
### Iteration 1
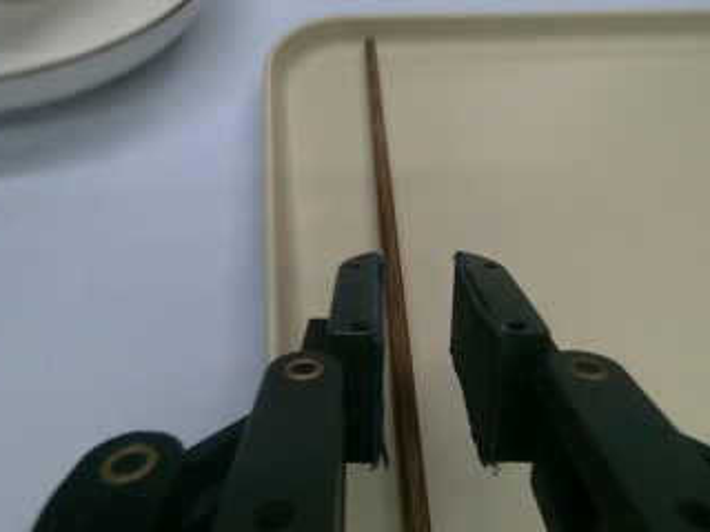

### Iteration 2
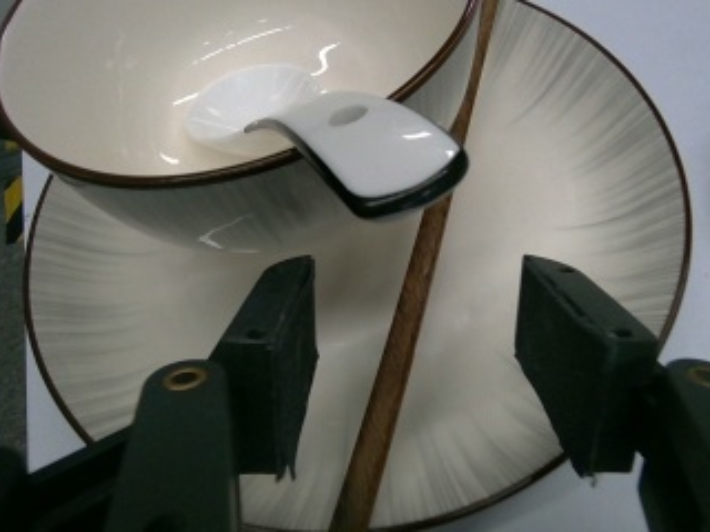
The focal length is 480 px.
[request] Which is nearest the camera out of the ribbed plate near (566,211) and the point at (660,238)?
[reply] point at (660,238)
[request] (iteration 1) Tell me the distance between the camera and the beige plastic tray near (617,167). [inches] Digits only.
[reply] 7.0
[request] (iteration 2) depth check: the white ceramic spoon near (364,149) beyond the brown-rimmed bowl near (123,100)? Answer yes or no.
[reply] No.
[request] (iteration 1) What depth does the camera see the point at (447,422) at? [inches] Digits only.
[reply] 4.9
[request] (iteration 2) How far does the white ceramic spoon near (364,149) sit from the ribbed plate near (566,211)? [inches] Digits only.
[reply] 4.0
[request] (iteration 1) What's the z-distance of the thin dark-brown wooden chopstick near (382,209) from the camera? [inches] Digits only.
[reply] 6.3
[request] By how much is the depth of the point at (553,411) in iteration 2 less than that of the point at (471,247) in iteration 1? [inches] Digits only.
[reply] 3.0
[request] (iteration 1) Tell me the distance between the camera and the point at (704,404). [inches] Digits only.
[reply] 5.1
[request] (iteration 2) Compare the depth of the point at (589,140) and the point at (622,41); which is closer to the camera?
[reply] point at (589,140)
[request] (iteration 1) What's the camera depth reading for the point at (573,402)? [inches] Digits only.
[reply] 2.4
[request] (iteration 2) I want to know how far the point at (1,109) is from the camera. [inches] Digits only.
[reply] 4.2
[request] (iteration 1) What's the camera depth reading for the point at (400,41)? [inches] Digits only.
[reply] 8.3
